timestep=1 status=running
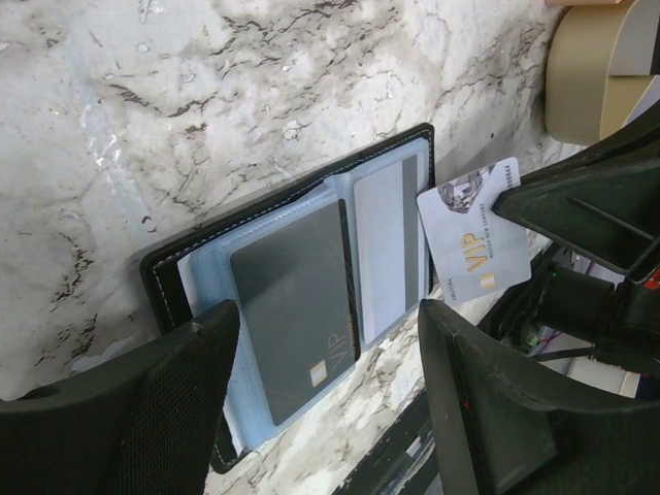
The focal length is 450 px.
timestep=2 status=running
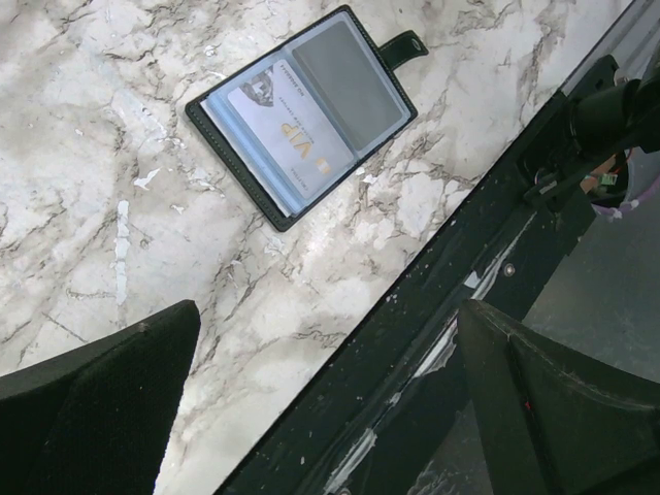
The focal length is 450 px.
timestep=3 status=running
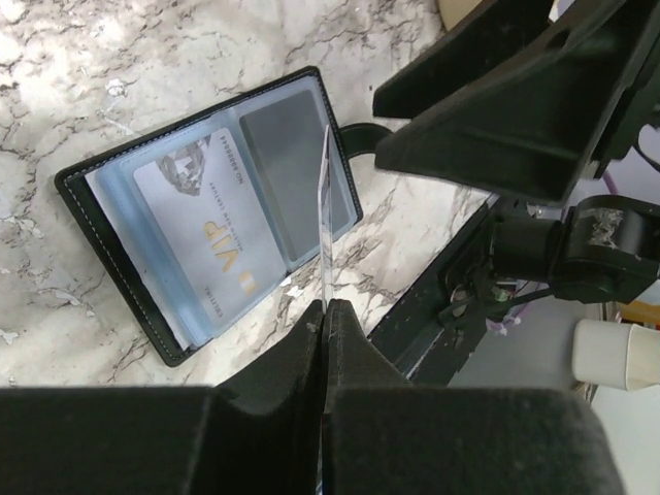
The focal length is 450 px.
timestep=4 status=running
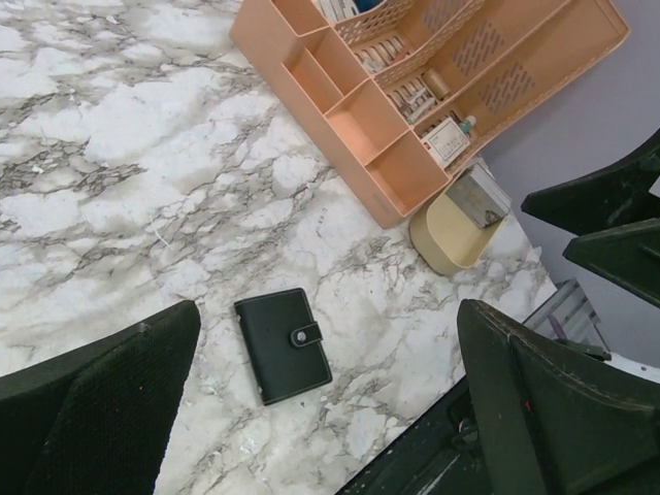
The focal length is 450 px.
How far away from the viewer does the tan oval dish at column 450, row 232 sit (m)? 0.651 m
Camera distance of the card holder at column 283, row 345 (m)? 0.449 m
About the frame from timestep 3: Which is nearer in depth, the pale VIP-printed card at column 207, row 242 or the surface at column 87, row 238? The surface at column 87, row 238
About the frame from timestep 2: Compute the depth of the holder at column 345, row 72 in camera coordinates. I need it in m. 0.335 m
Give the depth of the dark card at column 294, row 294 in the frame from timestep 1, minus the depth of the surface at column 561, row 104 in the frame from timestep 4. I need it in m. -0.528 m
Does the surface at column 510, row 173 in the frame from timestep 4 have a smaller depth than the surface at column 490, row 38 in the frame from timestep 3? No
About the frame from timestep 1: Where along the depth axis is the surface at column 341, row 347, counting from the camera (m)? 0.204 m
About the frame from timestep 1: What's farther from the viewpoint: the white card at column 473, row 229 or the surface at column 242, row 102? The white card at column 473, row 229
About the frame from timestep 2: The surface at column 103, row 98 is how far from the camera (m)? 0.276 m
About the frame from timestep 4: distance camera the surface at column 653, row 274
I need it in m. 0.231 m
